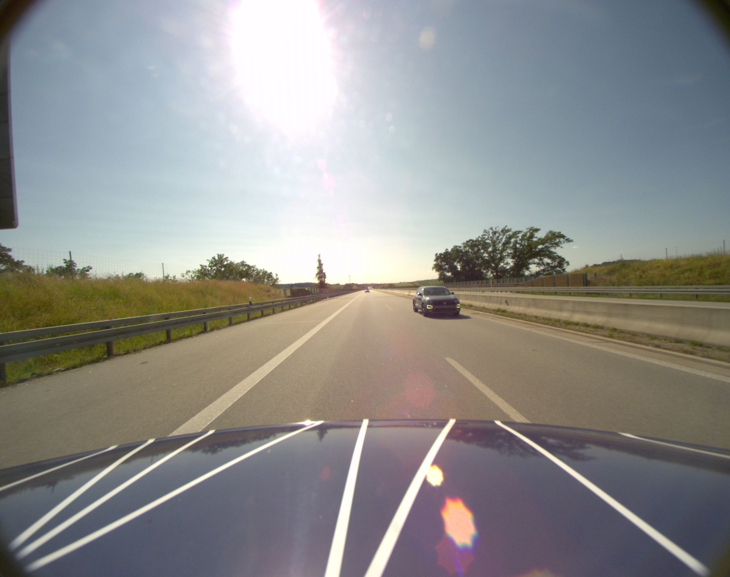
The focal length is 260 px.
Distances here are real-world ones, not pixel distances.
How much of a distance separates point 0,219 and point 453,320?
14884 millimetres

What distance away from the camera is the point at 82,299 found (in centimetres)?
1048

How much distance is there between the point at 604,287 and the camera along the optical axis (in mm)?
22670

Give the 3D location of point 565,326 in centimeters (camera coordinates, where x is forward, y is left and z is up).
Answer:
(887, -688, -120)

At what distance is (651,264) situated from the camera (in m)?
24.5

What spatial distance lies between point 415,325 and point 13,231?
12286mm

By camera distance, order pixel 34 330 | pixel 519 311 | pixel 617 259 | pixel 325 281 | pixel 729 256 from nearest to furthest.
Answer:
pixel 34 330 < pixel 519 311 < pixel 729 256 < pixel 617 259 < pixel 325 281

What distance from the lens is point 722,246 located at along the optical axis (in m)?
20.2

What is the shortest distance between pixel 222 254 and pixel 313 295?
133 ft

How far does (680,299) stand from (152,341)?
29340mm

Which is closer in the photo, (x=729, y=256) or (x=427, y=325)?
(x=427, y=325)

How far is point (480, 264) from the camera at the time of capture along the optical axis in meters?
75.7

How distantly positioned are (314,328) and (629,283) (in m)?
29.8

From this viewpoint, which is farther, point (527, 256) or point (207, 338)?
point (527, 256)

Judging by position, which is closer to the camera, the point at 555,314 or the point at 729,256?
the point at 555,314

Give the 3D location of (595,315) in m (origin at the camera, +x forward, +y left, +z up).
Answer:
(8.02, -7.16, -0.76)

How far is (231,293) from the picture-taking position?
21979mm

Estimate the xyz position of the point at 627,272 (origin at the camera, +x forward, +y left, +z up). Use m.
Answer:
(25.47, -25.98, 1.90)

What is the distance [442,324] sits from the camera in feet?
34.7

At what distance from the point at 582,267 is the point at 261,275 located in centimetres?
6570

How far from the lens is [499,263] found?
229 ft

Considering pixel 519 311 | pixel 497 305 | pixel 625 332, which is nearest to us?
pixel 625 332

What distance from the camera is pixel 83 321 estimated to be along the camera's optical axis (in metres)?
9.32
